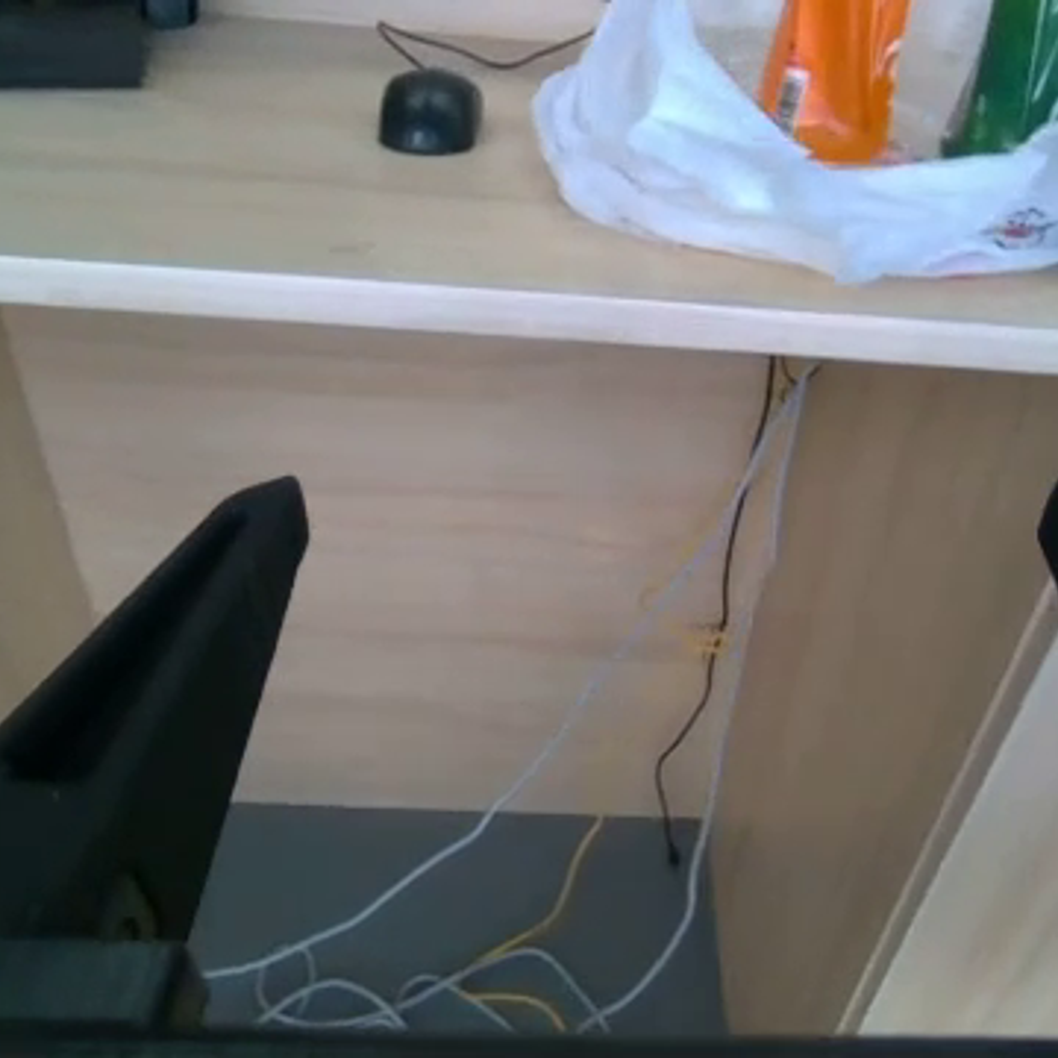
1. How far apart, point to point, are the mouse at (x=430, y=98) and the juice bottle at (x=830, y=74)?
about 201 millimeters
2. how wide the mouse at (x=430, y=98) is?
about 51 millimeters
